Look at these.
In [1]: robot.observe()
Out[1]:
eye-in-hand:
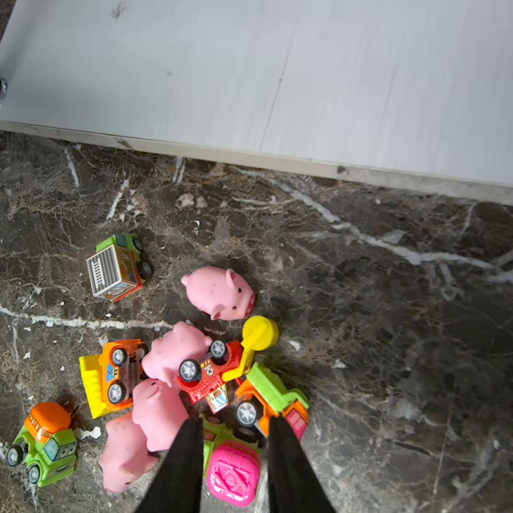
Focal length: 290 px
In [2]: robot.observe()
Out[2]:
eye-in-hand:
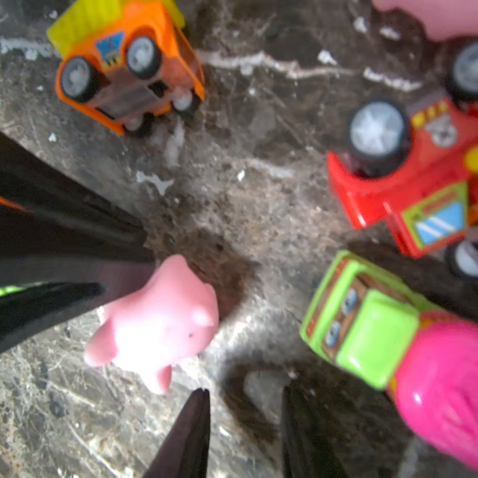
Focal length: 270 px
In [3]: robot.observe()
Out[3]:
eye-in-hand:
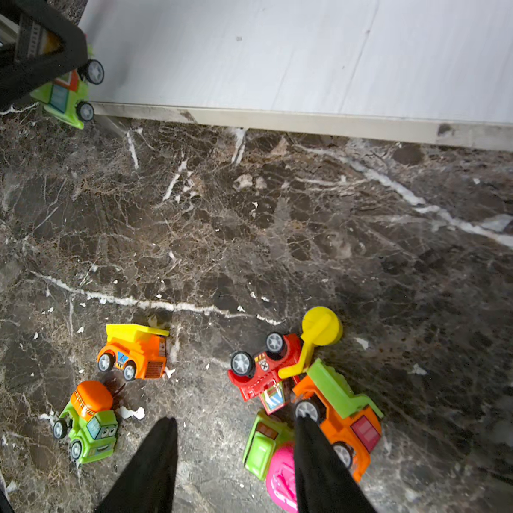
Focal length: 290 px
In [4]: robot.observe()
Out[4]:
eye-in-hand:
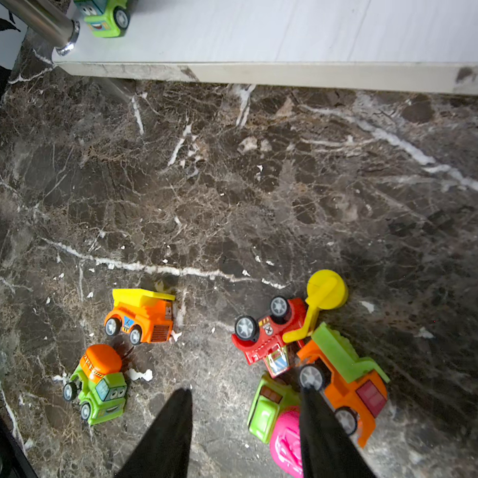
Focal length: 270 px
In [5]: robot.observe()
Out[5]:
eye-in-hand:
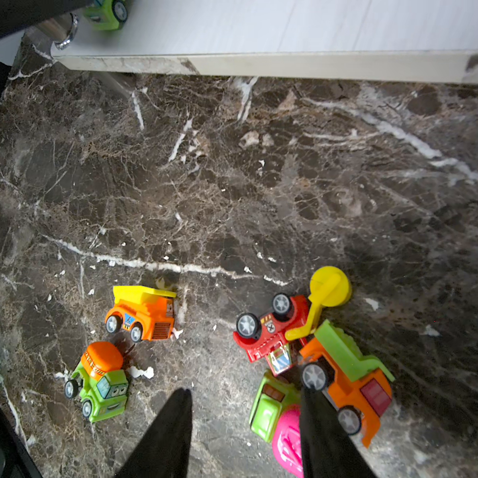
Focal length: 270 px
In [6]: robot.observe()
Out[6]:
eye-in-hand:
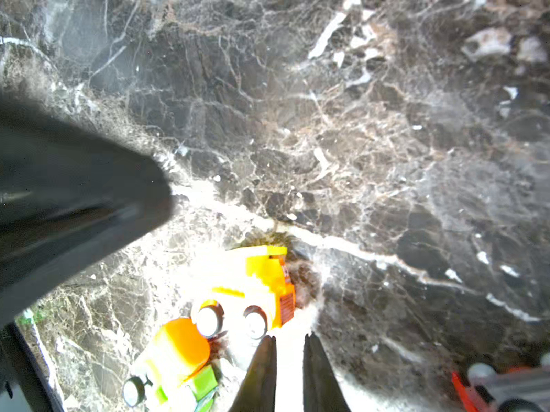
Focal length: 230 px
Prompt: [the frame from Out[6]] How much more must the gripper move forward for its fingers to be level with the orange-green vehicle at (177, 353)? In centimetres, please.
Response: The orange-green vehicle at (177, 353) lies ahead of the gripper tips, along the gripper axis, by 1.5 centimeters.

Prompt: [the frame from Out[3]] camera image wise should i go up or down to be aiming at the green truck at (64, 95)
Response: As shown by the wrist cam, the gripper reaches the green truck at (64, 95) in aim by moving up.

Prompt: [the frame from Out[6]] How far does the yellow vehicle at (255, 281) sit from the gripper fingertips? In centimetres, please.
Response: From the end effector fingertips to the yellow vehicle at (255, 281) it is 2.7 centimeters.

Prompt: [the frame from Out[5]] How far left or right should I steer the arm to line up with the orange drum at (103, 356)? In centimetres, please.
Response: The arm's lateral step to align the jaws with the orange drum at (103, 356) is 11.2 centimeters left.

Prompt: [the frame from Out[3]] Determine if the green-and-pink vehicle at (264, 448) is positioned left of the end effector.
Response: No

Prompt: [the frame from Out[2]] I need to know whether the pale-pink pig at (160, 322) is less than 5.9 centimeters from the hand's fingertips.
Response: Yes

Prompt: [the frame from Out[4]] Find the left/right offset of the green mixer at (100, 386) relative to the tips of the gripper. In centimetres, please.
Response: The arm's lateral step to align the jaws with the green mixer at (100, 386) is 10.8 centimeters left.

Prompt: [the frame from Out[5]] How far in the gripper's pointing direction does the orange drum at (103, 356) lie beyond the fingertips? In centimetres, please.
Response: The forward offset of the orange drum at (103, 356) from the gripper's fingertips along the gripper's axis is 9.2 centimeters.

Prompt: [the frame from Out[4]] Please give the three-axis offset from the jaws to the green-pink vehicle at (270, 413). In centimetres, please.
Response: Using the gripper's own axes, the move from the fingertips to the green-pink vehicle at (270, 413) is 1.4 centimeters right, 4.7 centimeters down and 2.6 centimeters forward.

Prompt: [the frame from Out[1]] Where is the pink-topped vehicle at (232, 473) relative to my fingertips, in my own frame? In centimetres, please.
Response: For the tool tip to get to the pink-topped vehicle at (232, 473), move it 0.0 centimeters right, 7.9 centimeters down and 3.1 centimeters forward.

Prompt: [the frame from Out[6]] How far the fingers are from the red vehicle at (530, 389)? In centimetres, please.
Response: Measured from the fingertips, the red vehicle at (530, 389) is 8.1 centimeters away.

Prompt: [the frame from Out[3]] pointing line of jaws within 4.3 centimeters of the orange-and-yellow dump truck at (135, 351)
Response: No

